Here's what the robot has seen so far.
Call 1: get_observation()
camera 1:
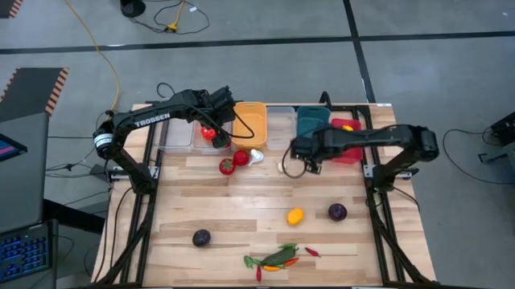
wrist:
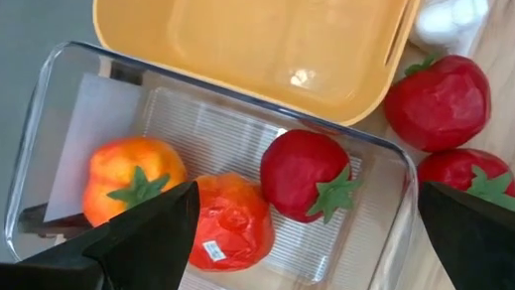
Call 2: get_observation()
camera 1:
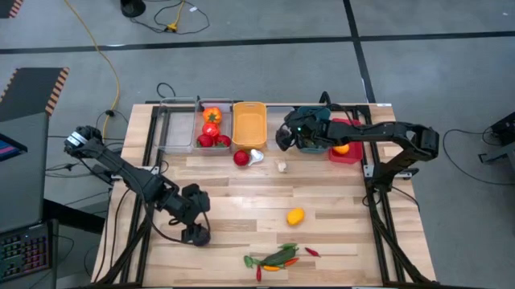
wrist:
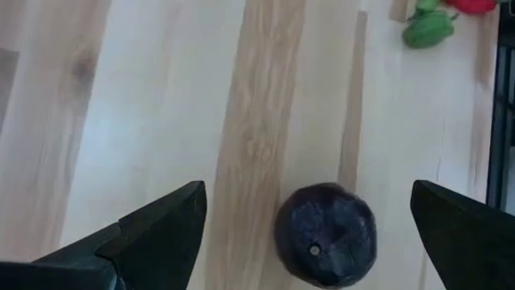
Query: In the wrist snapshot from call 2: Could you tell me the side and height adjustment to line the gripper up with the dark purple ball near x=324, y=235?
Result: right: 0.6 inches / down: 2.4 inches
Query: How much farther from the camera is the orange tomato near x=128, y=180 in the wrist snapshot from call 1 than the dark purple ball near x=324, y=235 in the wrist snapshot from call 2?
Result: 1.6 inches
